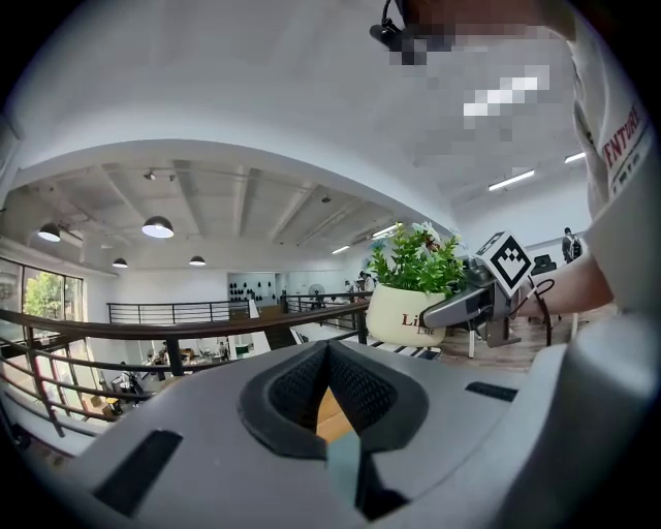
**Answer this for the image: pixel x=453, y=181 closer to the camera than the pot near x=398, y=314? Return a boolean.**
false

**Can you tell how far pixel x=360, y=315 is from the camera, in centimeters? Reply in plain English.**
In camera coordinates, pixel x=360, y=315 has a depth of 126.7 centimeters.

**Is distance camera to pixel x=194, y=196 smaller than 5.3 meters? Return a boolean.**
true

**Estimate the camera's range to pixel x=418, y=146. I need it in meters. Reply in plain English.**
Relative to the camera, pixel x=418, y=146 sits at a depth of 2.498 meters.

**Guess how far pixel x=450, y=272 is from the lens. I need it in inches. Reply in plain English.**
In camera coordinates, pixel x=450, y=272 has a depth of 7.5 inches.

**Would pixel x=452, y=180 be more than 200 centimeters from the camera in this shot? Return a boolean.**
true

